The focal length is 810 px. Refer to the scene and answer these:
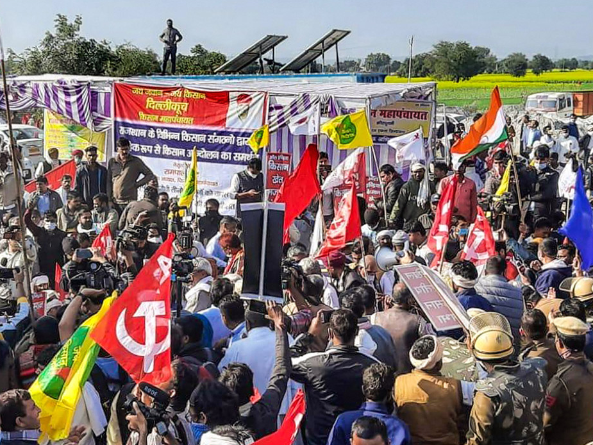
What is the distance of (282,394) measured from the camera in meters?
4.46

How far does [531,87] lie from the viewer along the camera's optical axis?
197 ft

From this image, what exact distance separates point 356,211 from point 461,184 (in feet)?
11.7

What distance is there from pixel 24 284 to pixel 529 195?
731 cm

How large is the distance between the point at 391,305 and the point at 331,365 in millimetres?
2253

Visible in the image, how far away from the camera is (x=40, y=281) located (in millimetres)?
7960

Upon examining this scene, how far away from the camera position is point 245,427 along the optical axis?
4.12 meters

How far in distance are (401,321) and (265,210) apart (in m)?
1.25

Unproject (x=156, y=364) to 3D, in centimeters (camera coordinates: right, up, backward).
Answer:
(-80, -81, -467)

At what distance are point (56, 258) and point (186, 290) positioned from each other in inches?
84.5

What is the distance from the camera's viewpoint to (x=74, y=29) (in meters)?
33.9

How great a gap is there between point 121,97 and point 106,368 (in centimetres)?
1079

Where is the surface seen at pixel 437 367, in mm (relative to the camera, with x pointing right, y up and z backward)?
(781, -804, -4491)

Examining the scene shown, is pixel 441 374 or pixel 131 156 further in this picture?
pixel 131 156

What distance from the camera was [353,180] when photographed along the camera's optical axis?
824 centimetres

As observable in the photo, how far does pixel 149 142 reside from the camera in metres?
15.0

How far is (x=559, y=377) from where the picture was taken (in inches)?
183

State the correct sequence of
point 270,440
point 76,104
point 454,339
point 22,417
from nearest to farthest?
1. point 270,440
2. point 22,417
3. point 454,339
4. point 76,104

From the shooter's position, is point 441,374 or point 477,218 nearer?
point 441,374

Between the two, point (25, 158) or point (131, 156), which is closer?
point (131, 156)

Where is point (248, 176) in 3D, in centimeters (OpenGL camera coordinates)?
(-73, 70, -1241)

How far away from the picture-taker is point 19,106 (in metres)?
16.5

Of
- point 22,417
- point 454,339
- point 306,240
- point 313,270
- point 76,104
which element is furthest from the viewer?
point 76,104
